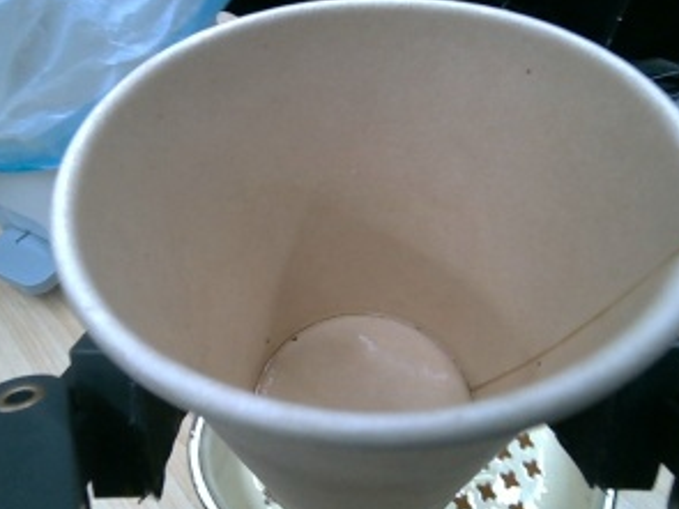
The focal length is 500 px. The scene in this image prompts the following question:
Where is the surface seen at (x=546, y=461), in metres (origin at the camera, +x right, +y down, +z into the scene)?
(0.080, 0.080, 0.198)

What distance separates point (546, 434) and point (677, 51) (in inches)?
81.93

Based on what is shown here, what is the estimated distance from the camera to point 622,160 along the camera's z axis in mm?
71

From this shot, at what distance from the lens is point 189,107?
80 millimetres

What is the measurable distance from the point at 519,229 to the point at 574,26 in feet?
6.16

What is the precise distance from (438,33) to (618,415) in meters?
0.07

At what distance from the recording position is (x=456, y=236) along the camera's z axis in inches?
4.37

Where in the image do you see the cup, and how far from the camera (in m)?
[378, 203], 0.116 m

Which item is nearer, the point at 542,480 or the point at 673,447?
the point at 673,447

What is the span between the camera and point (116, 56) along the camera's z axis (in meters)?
0.24

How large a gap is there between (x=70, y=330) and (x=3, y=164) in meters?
0.14

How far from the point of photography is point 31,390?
6.3cm

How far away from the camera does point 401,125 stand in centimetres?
9.6

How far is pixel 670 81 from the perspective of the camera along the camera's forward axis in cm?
171.3

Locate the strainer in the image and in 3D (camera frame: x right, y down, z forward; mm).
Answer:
(516,487), at (67, 88, 194)

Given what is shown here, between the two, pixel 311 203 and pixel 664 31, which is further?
pixel 664 31

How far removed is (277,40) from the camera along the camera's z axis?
8.4cm

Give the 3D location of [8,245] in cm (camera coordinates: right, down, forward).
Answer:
(-24.9, -0.7, 35.8)

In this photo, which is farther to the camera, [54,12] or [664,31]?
[664,31]
